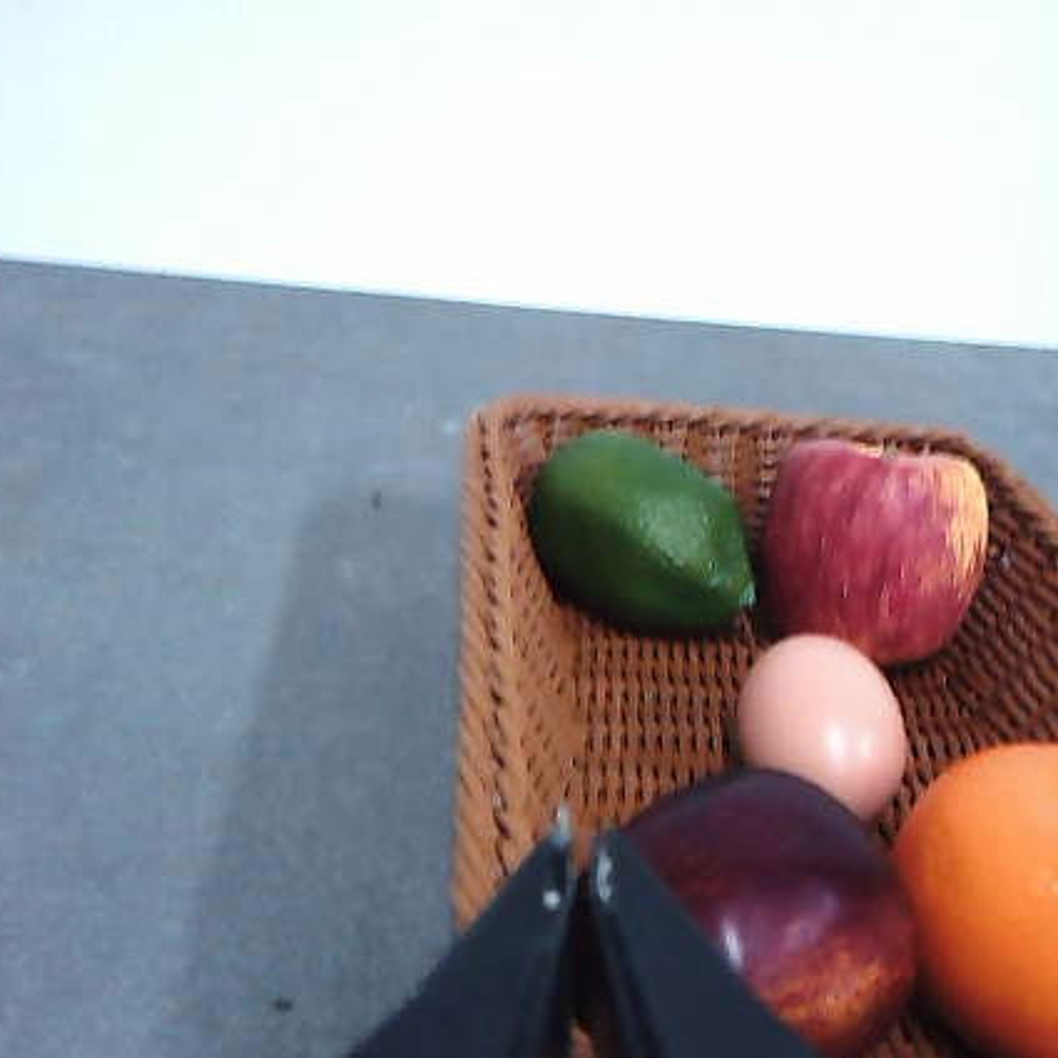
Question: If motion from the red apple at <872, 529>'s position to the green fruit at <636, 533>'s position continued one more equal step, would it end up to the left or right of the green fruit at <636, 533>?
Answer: Left

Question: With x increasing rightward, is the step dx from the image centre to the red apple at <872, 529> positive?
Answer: Yes

